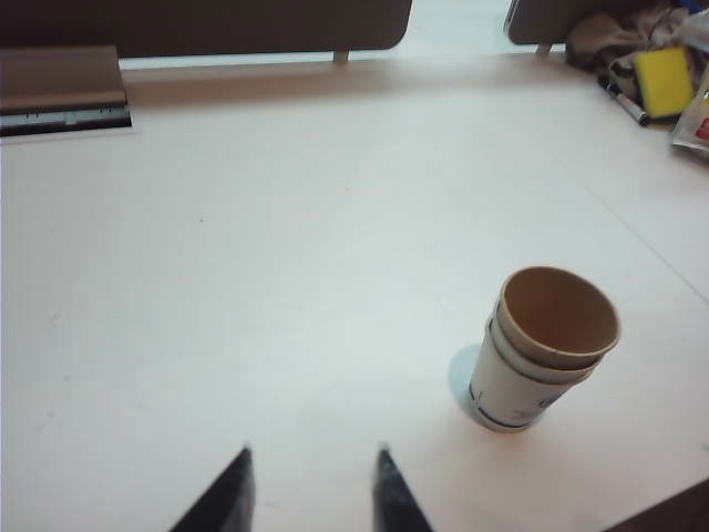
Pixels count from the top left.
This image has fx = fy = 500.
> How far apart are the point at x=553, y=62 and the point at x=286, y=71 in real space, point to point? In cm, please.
Estimated: 50.4 cm.
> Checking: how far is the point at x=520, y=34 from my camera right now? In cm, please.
Looks like 89.0 cm.
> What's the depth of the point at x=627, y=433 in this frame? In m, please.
It's about 0.406 m away.
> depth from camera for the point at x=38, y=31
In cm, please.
Roughly 59.6 cm from the viewpoint.
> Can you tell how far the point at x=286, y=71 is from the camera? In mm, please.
Maybe 759 mm.
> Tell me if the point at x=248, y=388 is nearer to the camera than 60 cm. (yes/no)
Yes.
